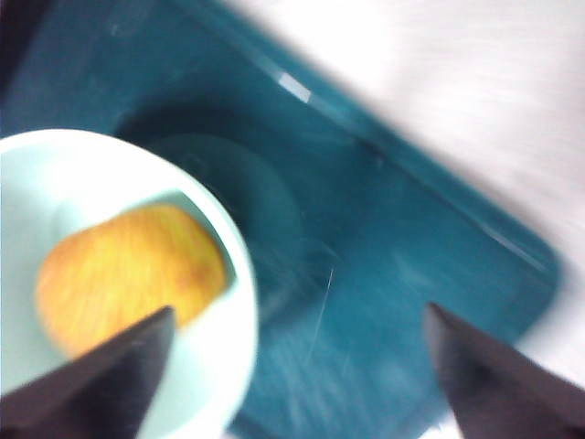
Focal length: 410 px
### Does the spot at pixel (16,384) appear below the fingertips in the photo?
Yes

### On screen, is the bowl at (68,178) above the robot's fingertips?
Yes

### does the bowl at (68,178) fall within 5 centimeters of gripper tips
No

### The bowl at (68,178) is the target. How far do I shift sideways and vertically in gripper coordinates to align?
8.9 centimeters left, then 2.9 centimeters up

